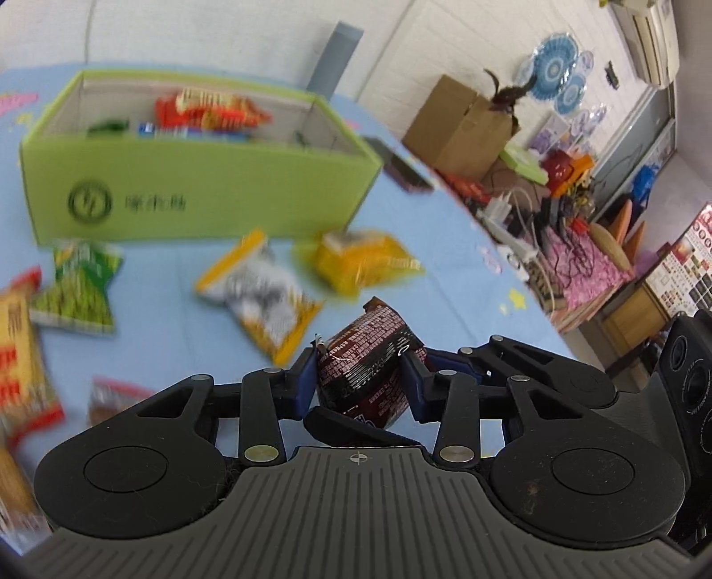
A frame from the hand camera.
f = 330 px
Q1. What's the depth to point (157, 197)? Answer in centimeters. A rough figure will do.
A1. 19

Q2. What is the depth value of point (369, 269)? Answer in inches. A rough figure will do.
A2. 11

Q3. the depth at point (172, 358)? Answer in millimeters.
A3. 176

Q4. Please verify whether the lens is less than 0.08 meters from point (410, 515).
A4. Yes

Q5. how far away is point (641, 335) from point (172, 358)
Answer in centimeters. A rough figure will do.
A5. 285

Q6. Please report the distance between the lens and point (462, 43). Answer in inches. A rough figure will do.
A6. 29

